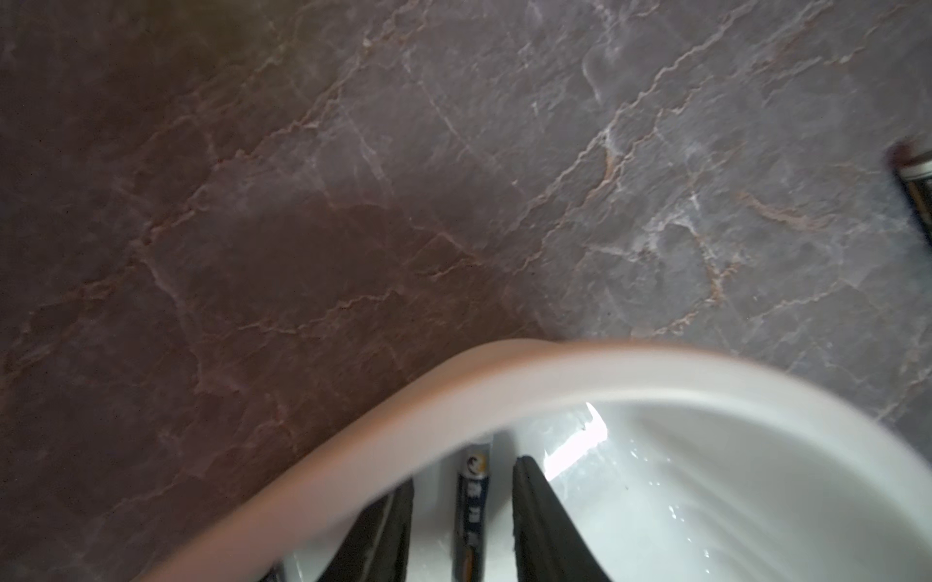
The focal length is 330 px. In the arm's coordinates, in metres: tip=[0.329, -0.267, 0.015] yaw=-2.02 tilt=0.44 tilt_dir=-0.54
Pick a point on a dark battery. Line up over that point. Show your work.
Dark battery: pixel (471, 504)
Spot straight below the gripper: (462, 472)
Error right in the picture ≈ 0.002 m
Error up in the picture ≈ -0.009 m
Picture right, in the arm's axes = (cos(yaw), sin(yaw)) = (cos(-2.02), sin(-2.02)) = (-0.434, -0.901)
Picture up, in the arm's axes = (-sin(yaw), cos(yaw)) = (0.901, -0.434)
Move = error right * picture right + error up * picture up = 0.002 * (-0.434, -0.901) + (-0.009) * (0.901, -0.434) = (-0.009, 0.002) m
New position = tip + move = (0.329, -0.267) + (-0.009, 0.002) = (0.320, -0.265) m
Distance to move = sqrt((-0.009)^2 + 0.002^2) = 0.009 m
Already lined up (within 0.02 m)? 0.009 < 0.02, so yes
